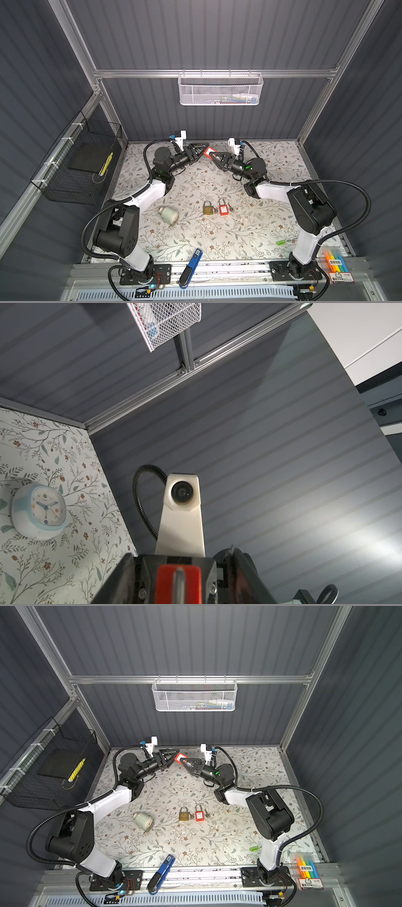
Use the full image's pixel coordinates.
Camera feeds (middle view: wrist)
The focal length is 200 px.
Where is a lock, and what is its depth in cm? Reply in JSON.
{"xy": [164, 593], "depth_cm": 8.9}
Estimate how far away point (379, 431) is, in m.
0.672
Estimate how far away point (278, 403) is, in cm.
72.7
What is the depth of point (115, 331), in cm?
46.3
